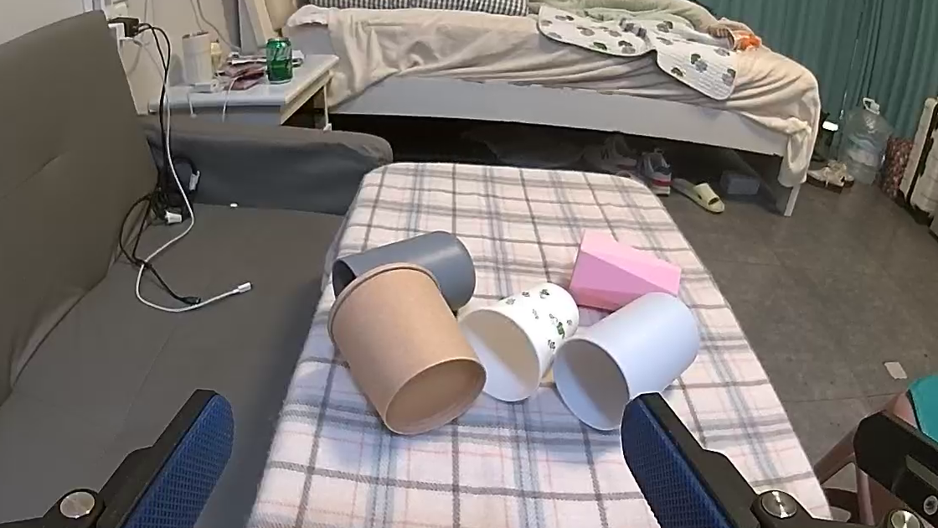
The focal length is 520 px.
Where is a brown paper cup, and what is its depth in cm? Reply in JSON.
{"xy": [400, 340], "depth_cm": 31.5}
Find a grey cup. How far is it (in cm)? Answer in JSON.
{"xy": [437, 253], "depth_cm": 41.5}
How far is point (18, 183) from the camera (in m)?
0.62
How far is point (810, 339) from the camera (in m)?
1.13
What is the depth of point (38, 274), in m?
0.66
